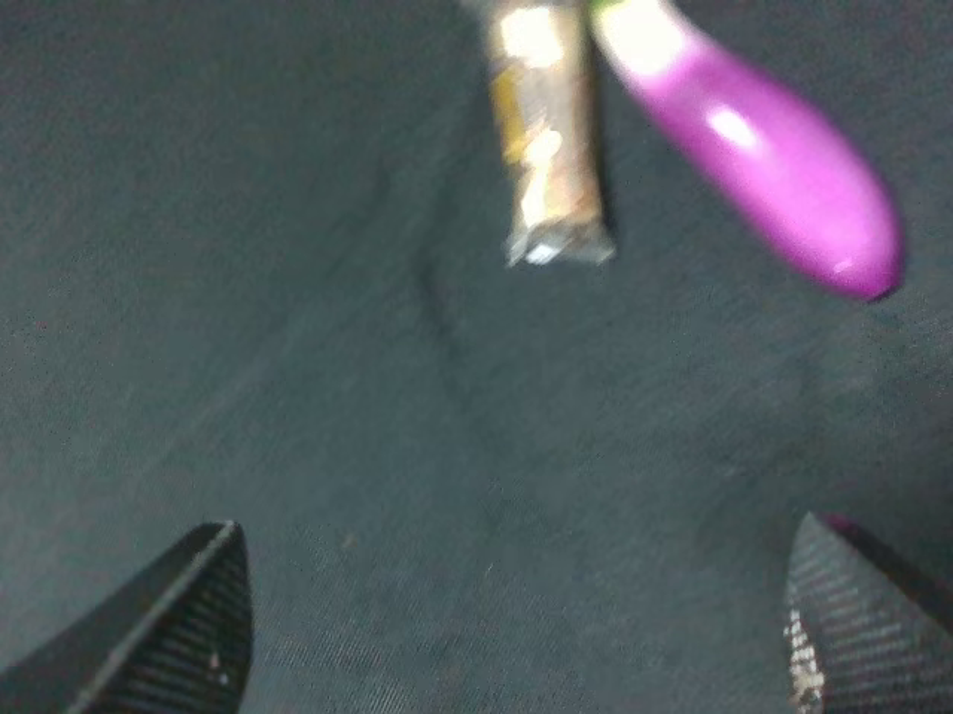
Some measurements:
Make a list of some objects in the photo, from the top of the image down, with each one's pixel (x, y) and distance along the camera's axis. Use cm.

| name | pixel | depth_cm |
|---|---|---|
| wrapped snack bar | [541, 87] | 40.5 |
| purple toy eggplant | [783, 165] | 38.2 |

